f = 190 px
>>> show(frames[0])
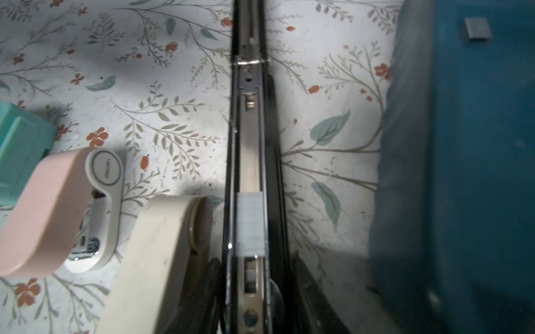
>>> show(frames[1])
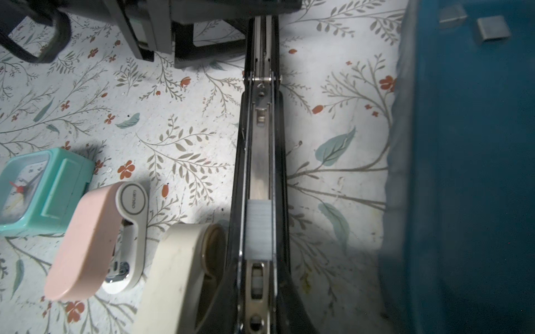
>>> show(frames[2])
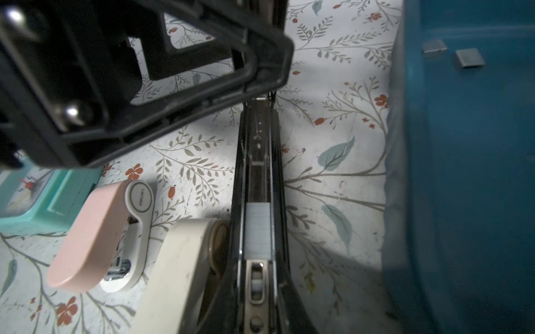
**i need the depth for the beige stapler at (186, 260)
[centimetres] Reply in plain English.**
The depth of the beige stapler at (186, 260) is 9.0 centimeters.

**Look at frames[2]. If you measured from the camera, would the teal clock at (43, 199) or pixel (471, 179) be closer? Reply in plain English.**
Of the two, the teal clock at (43, 199) and pixel (471, 179), the one nearest the camera is pixel (471, 179).

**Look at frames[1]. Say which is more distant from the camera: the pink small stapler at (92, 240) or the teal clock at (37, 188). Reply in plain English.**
Seen from the camera, of the pink small stapler at (92, 240) and the teal clock at (37, 188) the further one is the teal clock.

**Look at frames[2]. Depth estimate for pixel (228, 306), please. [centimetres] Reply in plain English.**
Measured from the camera, pixel (228, 306) is 6.2 centimeters away.

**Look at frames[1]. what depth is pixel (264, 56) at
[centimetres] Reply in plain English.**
Pixel (264, 56) lies at roughly 13.1 centimeters from the camera.

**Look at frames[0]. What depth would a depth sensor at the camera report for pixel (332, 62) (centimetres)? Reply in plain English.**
The estimated depth of pixel (332, 62) from the camera is 14.1 centimeters.

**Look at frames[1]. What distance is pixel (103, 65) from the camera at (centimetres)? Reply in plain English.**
The camera is separated from pixel (103, 65) by 23.2 centimeters.

